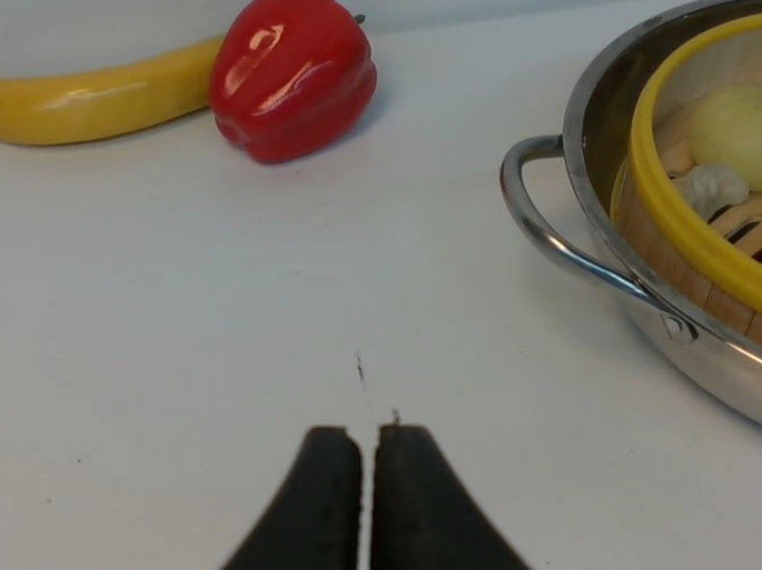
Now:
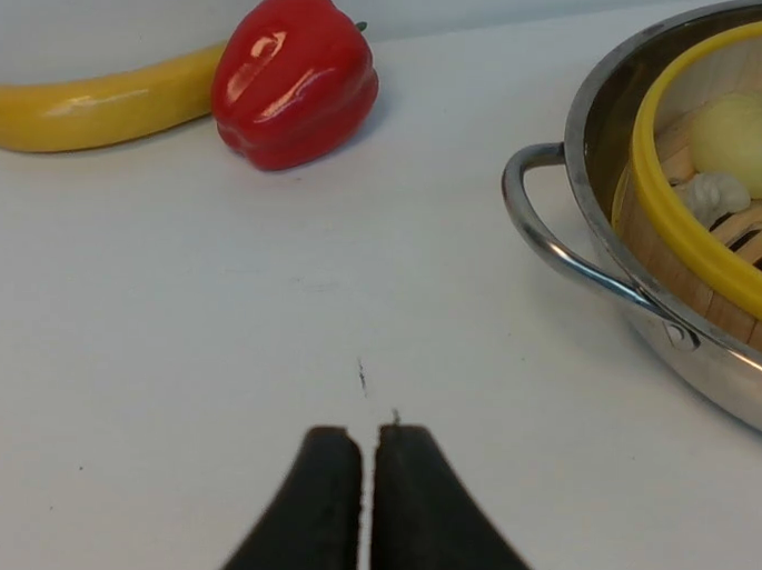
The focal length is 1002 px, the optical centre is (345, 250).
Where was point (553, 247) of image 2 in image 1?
[552, 239]
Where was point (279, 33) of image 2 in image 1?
[277, 26]
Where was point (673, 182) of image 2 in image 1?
[672, 175]
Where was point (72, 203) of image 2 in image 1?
[70, 196]
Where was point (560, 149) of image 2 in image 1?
[558, 141]
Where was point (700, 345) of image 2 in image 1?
[698, 337]
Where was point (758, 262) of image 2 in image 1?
[756, 254]
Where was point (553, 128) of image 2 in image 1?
[551, 120]
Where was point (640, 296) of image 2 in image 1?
[638, 288]
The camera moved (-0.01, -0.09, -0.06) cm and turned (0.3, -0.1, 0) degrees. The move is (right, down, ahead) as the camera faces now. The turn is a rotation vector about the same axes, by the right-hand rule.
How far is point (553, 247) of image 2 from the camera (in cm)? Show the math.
In image 1: (552, 239)
Lens distortion: small
Without the rotation = (552, 239) rotated by (-0.3, 0.1, 0) degrees = (554, 244)
Shift in y = 244 - 247 = -3 px, too small to triangulate
Depth ≈ 36.9 cm
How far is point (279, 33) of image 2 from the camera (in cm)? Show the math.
In image 1: (277, 26)
Lens distortion: small
Without the rotation = (277, 26) rotated by (-0.3, 0.1, 0) degrees = (279, 32)
Shift in y = 32 - 33 = -1 px, too small to triangulate
Depth ≈ 49.7 cm
